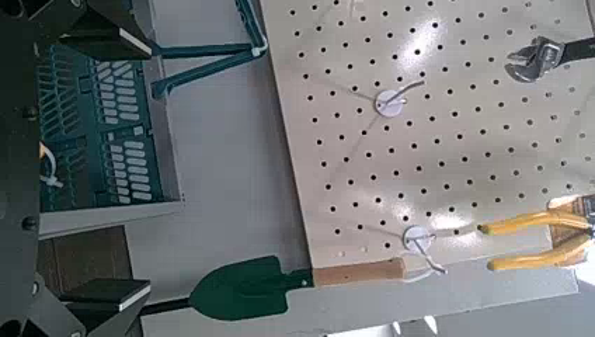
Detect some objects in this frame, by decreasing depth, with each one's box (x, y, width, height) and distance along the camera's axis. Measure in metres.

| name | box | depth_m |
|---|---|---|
| beige pegboard | [261, 0, 334, 267] | 0.383 |
| teal plastic basket | [38, 45, 125, 167] | 0.313 |

